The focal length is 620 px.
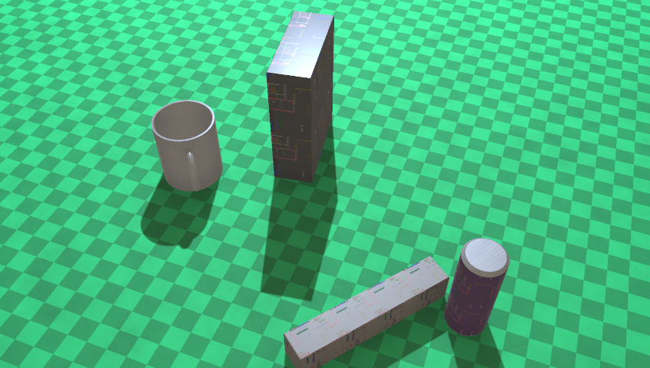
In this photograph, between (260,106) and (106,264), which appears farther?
(260,106)

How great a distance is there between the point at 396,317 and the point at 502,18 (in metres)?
0.75

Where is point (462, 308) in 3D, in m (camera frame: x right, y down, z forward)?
(0.160, 0.145, 0.717)

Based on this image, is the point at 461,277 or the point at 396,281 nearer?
the point at 461,277

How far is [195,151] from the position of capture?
86.5 cm

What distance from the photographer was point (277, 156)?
35.67 inches

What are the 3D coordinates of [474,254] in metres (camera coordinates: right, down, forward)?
(0.164, 0.078, 0.676)

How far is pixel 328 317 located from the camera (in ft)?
2.38

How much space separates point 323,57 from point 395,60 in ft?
1.07

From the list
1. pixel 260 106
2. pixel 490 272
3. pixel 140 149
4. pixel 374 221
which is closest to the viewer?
pixel 490 272

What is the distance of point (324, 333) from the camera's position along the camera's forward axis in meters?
0.71

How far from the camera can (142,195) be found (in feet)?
3.00

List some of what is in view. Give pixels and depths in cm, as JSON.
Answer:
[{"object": "mug", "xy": [188, 151], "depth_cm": 84.9}, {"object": "box", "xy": [301, 95], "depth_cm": 81.2}, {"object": "can", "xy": [476, 286], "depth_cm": 67.7}]

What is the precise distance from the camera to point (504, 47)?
1.18m

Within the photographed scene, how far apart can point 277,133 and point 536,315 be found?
1.381ft

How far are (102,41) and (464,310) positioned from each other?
33.91 inches

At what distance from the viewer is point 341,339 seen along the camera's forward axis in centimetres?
71.1

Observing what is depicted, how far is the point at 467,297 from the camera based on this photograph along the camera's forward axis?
0.70 metres
